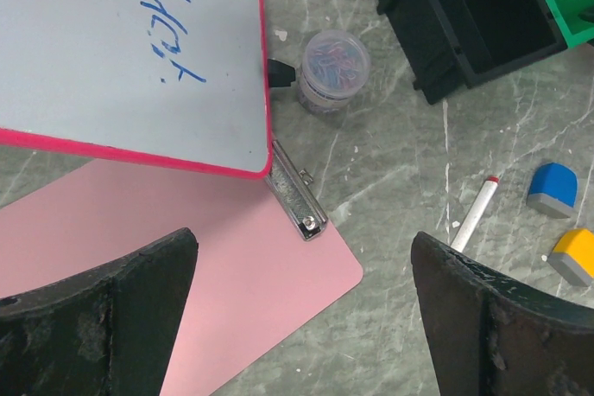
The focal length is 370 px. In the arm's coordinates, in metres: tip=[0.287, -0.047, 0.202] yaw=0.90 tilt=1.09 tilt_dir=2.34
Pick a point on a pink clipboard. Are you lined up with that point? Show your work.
Pink clipboard: pixel (271, 277)
Going straight down, the gripper lands at: (258, 247)
Offset right in the picture ≈ 0.012 m
Offset up in the picture ≈ -0.026 m
Picture right, in the arm's axes = (cos(yaw), sin(yaw)) = (cos(0.90), sin(0.90)) = (0.622, 0.783)
Picture up, in the arm's axes = (-sin(yaw), cos(yaw)) = (-0.783, 0.622)
Move = offset right × picture right + offset up × picture up = 0.012 × (0.622, 0.783) + (-0.026) × (-0.783, 0.622) = (0.028, -0.007) m
Goal = tip + move = (0.287, -0.047) + (0.028, -0.007) = (0.315, -0.054) m
Length of the move = √(0.028² + (-0.007)²) = 0.029 m
Lined up (within 0.02 m)? 0.029 ≥ 0.02, so no
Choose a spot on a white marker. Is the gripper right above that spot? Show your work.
White marker: pixel (487, 190)
Going straight down, the gripper lands at: (258, 247)
Offset right in the picture ≈ 0.233 m
Offset up in the picture ≈ 0.061 m
Picture right, in the arm's axes = (cos(yaw), sin(yaw)) = (cos(0.90), sin(0.90)) = (0.622, 0.783)
Picture up, in the arm's axes = (-sin(yaw), cos(yaw)) = (-0.783, 0.622)
Move = offset right × picture right + offset up × picture up = 0.233 × (0.622, 0.783) + 0.061 × (-0.783, 0.622) = (0.097, 0.220) m
Goal = tip + move = (0.287, -0.047) + (0.097, 0.220) = (0.384, 0.173) m
Length of the move = √(0.097² + 0.220²) = 0.240 m
Lined up (within 0.02 m)? 0.240 ≥ 0.02, so no
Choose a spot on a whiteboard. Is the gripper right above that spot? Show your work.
Whiteboard: pixel (116, 65)
Going straight down, the gripper lands at: (258, 247)
Offset right in the picture ≈ -0.090 m
Offset up in the picture ≈ 0.088 m
Picture right, in the arm's axes = (cos(yaw), sin(yaw)) = (cos(0.90), sin(0.90)) = (0.622, 0.783)
Picture up, in the arm's axes = (-sin(yaw), cos(yaw)) = (-0.783, 0.622)
Move = offset right × picture right + offset up × picture up = -0.090 × (0.622, 0.783) + 0.088 × (-0.783, 0.622) = (-0.125, -0.016) m
Goal = tip + move = (0.287, -0.047) + (-0.125, -0.016) = (0.162, -0.063) m
Length of the move = √((-0.125)² + (-0.016)²) = 0.126 m
Lined up (within 0.02 m)? 0.126 ≥ 0.02, so no
